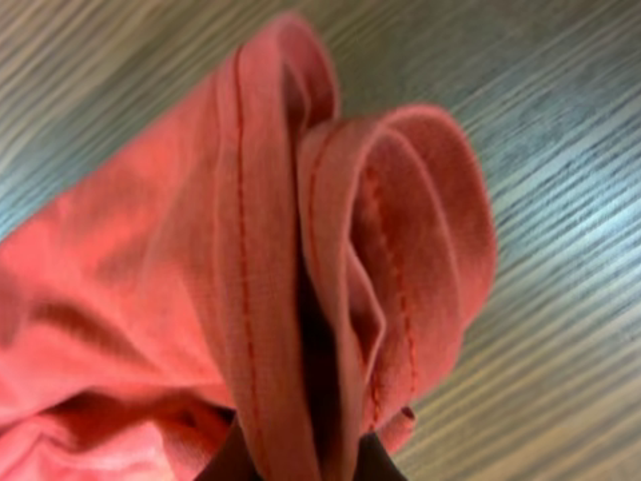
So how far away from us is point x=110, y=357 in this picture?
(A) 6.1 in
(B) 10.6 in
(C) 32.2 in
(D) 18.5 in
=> A
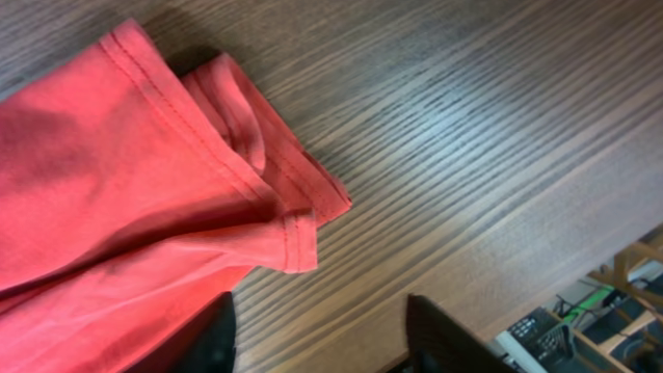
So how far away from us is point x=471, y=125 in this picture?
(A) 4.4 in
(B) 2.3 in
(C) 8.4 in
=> C
